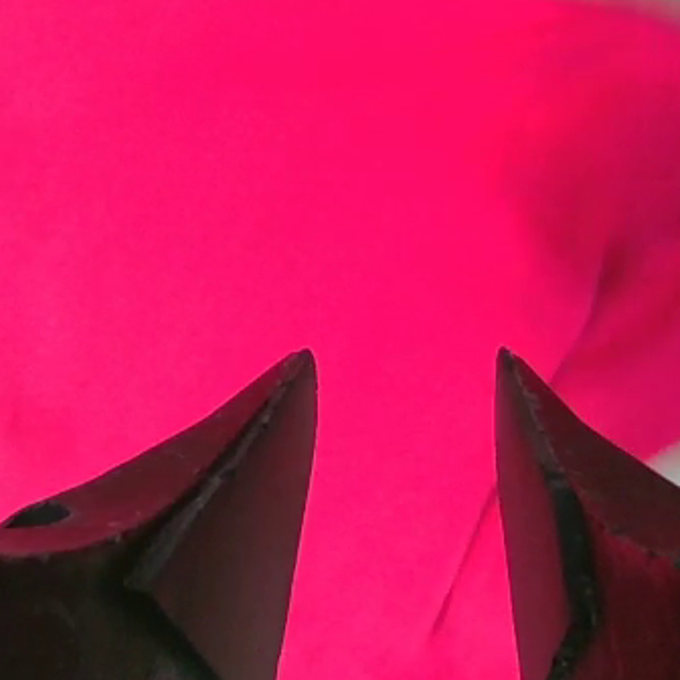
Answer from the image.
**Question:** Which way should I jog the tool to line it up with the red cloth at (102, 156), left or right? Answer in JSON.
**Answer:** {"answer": "left"}

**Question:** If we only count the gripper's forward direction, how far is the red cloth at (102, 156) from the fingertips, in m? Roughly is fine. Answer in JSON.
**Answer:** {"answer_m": 0.08}

